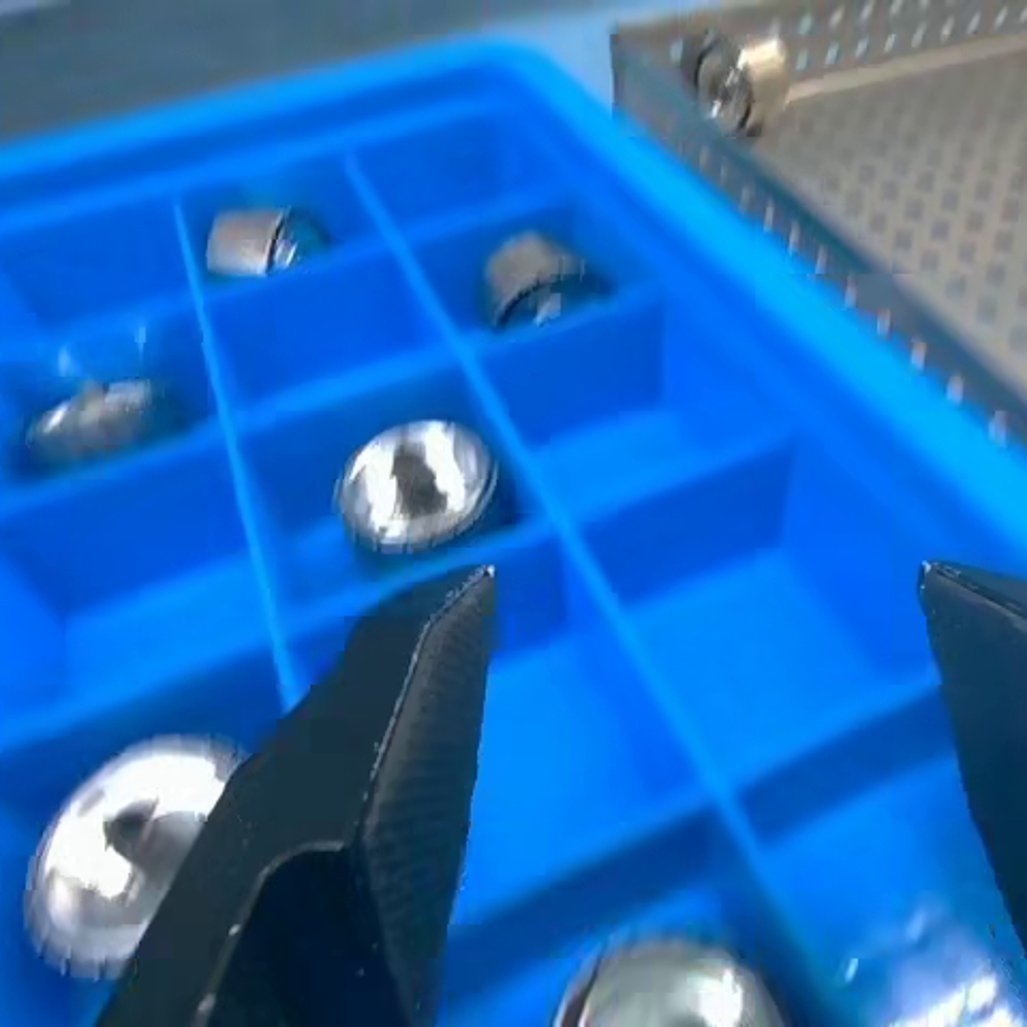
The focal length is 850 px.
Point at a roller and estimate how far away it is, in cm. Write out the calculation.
Location: (662, 989)
Edge pixels: (576, 980), (762, 980)
Apparent span = 762 - 576 = 186 px
Physical span ≈ 2.4 cm
Depth = focal length × physical span / apparent span = 850 × 2.4 / 186 = 11.0 cm
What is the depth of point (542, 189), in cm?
23.9
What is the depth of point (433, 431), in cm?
17.8
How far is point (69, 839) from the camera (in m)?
0.125
